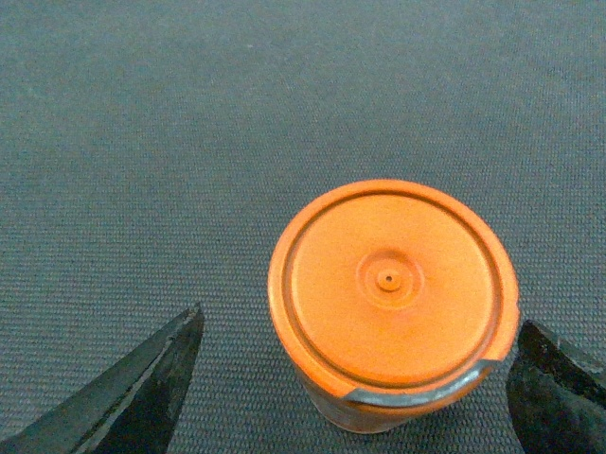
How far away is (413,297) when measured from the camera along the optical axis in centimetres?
7.1

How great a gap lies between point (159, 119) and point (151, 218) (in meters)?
0.072

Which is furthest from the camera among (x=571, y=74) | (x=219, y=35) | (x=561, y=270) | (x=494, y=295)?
(x=219, y=35)

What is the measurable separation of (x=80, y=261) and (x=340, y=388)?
152mm

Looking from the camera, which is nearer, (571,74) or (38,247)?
(38,247)

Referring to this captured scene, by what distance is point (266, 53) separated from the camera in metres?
0.254

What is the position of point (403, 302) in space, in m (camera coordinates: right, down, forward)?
(0.017, 0.012, 0.071)

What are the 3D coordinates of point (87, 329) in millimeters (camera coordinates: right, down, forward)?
(-89, 38, 152)

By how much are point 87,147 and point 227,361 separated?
15.2 cm

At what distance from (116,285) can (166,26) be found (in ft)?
0.716

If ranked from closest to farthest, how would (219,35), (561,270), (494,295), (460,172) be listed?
(494,295) → (561,270) → (460,172) → (219,35)

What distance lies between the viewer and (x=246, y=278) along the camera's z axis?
16.0 centimetres

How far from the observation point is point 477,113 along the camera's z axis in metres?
0.210

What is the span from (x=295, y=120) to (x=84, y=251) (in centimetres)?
12.5

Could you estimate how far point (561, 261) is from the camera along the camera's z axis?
15.7 cm

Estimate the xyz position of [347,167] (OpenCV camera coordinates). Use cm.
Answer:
(1.9, -3.4, 19.1)

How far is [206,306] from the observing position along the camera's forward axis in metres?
0.154

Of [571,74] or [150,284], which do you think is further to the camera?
[571,74]

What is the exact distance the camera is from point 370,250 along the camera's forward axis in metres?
0.075

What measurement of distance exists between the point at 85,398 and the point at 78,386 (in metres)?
0.089

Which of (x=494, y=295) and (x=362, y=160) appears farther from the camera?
(x=362, y=160)

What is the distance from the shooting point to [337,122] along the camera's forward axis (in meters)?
0.210

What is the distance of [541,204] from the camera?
17.4 cm
